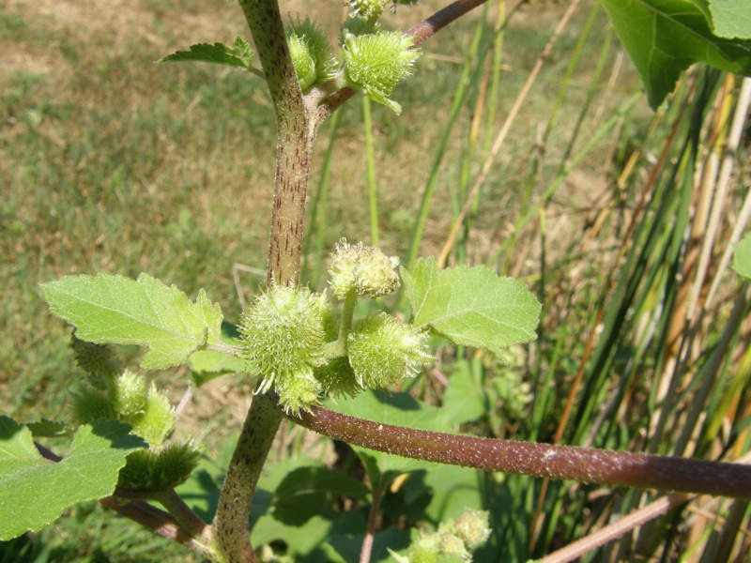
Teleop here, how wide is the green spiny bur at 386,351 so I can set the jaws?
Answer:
1.4cm
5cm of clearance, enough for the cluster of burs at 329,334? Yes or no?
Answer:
yes
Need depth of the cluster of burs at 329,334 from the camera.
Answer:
21.2cm
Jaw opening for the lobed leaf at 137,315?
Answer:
1.8cm
